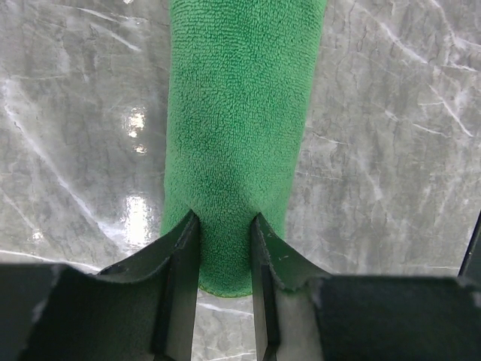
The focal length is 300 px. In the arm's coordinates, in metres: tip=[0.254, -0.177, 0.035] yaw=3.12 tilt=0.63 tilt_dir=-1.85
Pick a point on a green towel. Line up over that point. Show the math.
Green towel: at (244, 54)
Where the gripper would land: (227, 217)
Offset right in the picture ≈ 0.003 m
Offset up in the picture ≈ 0.074 m
Picture right, in the arm's axes = (cos(yaw), sin(yaw)) = (cos(3.12), sin(3.12)) = (-1.000, 0.022)
Picture up, in the arm's axes = (-sin(yaw), cos(yaw)) = (-0.022, -1.000)
Move = offset right × picture right + offset up × picture up = 0.003 × (-1.000, 0.022) + 0.074 × (-0.022, -1.000) = (-0.005, -0.074) m
Target = tip + move = (0.254, -0.177) + (-0.005, -0.074) = (0.249, -0.251) m
Distance to move = √((-0.005)² + (-0.074)²) = 0.074 m
Lined up before the move (within 0.02 m)? 0.074 ≥ 0.02, so no
